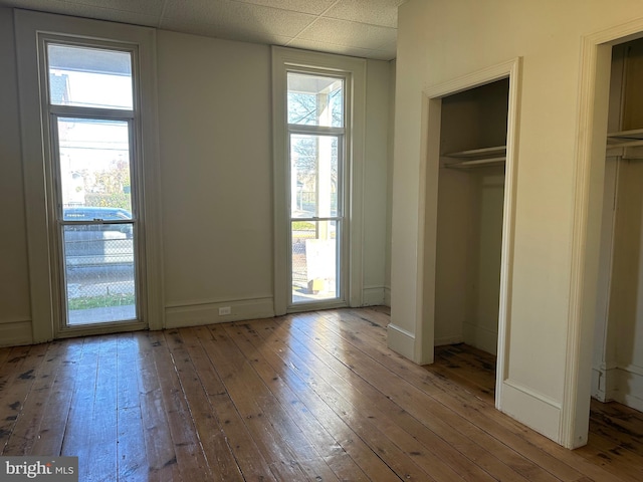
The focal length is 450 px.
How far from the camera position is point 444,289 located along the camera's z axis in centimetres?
390

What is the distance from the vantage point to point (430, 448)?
7.76 ft

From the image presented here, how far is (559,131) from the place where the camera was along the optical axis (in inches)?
92.7

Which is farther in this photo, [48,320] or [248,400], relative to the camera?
[48,320]

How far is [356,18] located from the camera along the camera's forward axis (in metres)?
3.88

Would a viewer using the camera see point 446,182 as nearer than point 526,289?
No

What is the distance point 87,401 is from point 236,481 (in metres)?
1.38

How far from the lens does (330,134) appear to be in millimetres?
5051

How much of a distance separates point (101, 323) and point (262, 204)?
6.36 feet

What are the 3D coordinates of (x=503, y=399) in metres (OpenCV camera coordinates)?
(1.11, 0.97, 2.74)

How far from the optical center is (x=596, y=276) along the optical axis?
2.33m

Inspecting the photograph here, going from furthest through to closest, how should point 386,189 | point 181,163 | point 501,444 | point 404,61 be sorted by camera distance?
point 386,189 → point 181,163 → point 404,61 → point 501,444

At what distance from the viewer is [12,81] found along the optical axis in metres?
3.79

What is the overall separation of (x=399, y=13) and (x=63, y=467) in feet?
12.3

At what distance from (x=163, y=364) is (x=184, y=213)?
155 centimetres

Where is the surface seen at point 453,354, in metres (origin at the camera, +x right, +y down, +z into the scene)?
(1.10, 0.95, 3.74)

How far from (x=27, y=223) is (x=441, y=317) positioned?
12.1 ft

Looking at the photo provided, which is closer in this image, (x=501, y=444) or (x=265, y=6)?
(x=501, y=444)

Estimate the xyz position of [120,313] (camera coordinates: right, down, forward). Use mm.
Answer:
(-1952, 706, 4352)

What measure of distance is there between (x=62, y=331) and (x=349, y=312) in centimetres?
285

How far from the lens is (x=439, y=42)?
3205mm

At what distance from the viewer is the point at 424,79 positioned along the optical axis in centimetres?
336

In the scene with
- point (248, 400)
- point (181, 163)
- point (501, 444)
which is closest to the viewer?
point (501, 444)
